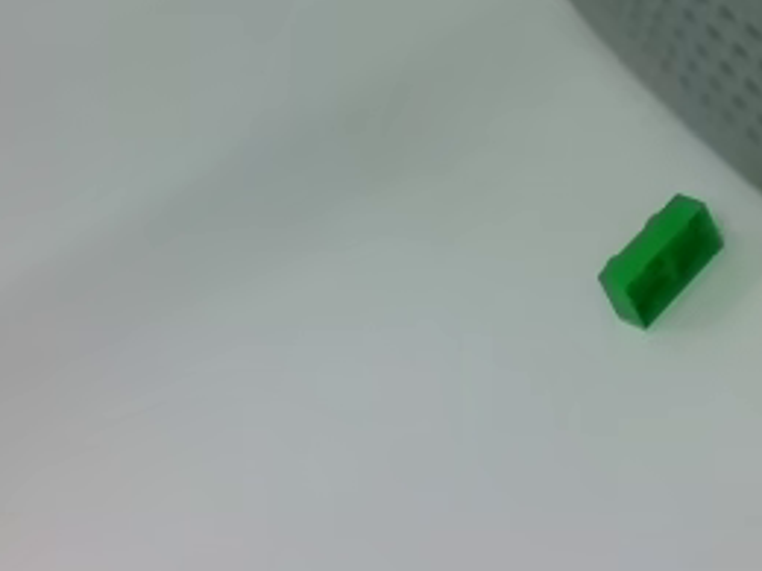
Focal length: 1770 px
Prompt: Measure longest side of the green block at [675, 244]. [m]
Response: ~0.032 meters

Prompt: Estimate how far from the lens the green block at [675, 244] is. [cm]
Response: ~42.8 centimeters

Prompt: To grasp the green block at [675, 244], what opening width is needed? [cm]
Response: ~1.8 centimeters

